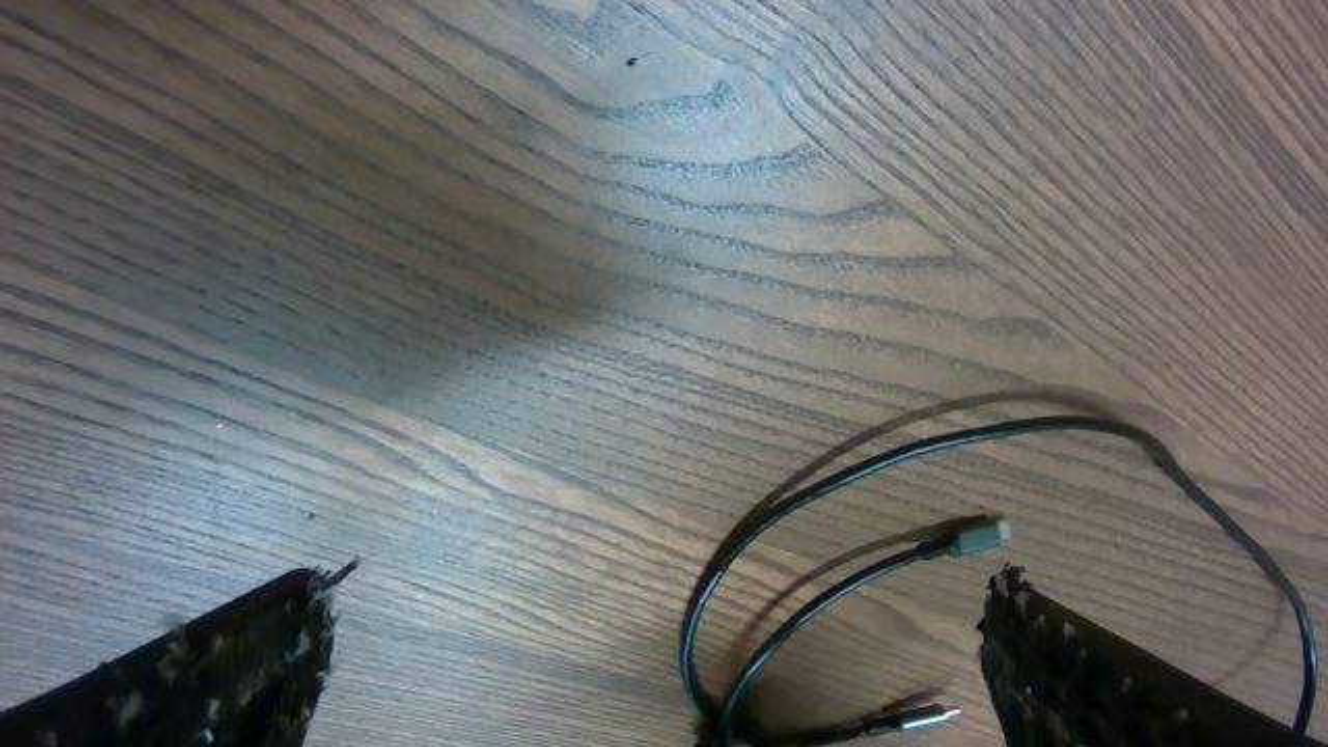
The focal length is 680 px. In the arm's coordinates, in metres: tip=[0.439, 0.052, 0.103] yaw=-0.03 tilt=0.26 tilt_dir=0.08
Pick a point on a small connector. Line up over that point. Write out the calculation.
Small connector: at (980, 538)
Going straight down, the gripper lands at: (564, 336)
Error right in the picture ≈ 0.164 m
Error up in the picture ≈ -0.102 m
Picture right, in the arm's axes = (cos(yaw), sin(yaw)) = (cos(-0.03), sin(-0.03)) = (1.000, -0.030)
Picture up, in the arm's axes = (-sin(yaw), cos(yaw)) = (0.030, 1.000)
Move = error right × picture right + error up × picture up = 0.164 × (1.000, -0.030) + (-0.102) × (0.030, 1.000) = (0.161, -0.107) m
New position = tip + move = (0.439, 0.052) + (0.161, -0.107) = (0.600, -0.055) m
Distance to move = √(0.161² + (-0.107)²) = 0.193 m
Lined up to begin with (within 0.02 m)? 0.193 ≥ 0.02, so no
